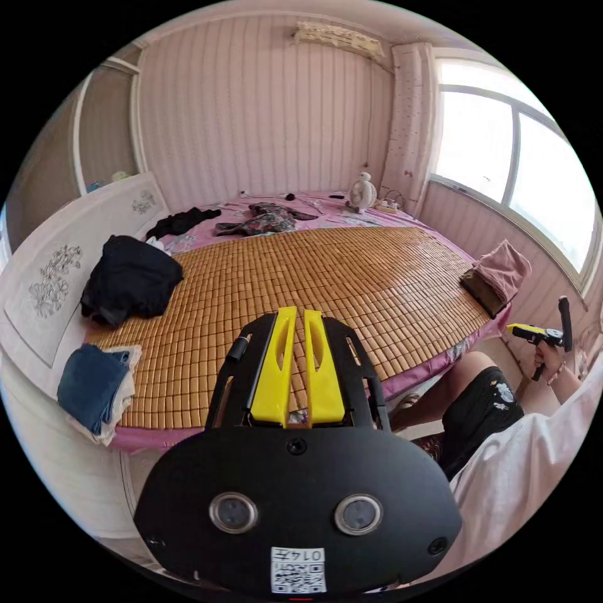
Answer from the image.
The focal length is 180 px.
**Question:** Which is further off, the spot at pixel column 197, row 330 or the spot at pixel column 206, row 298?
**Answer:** the spot at pixel column 206, row 298

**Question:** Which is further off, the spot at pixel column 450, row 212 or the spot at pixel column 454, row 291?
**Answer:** the spot at pixel column 450, row 212

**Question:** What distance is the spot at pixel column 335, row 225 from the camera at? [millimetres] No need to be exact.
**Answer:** approximately 1082 mm

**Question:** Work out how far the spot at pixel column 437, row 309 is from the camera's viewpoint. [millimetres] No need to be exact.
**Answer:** approximately 584 mm

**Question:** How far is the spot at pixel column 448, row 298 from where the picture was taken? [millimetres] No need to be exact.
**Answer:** approximately 633 mm

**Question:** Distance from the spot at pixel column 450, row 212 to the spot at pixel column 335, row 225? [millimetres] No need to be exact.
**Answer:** approximately 1513 mm

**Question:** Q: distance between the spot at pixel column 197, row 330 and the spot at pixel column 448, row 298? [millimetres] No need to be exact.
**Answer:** approximately 993 mm

